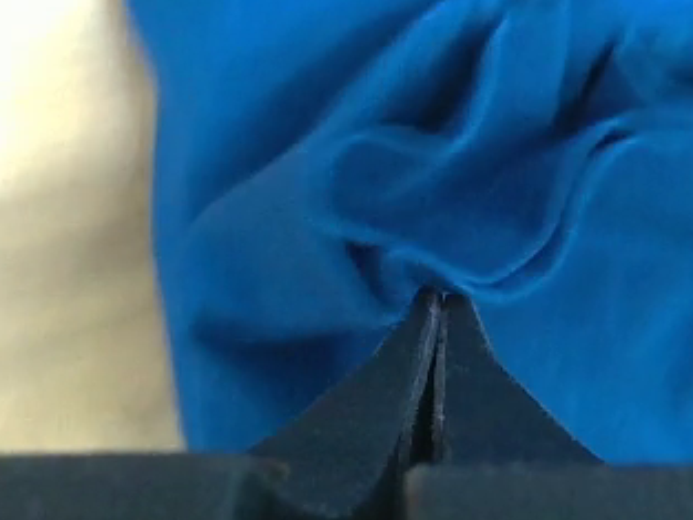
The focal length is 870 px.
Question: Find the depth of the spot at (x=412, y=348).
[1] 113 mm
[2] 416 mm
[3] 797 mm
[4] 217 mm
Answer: 1

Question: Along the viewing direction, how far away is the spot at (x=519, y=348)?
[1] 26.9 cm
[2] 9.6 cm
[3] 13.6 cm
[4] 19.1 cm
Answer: 4

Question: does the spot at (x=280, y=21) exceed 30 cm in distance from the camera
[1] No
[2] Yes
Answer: 1

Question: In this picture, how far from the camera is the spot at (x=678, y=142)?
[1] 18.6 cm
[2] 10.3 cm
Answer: 1

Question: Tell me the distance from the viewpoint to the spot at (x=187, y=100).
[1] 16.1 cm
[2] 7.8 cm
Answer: 1

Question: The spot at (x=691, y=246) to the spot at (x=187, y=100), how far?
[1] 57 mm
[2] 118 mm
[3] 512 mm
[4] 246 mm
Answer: 2

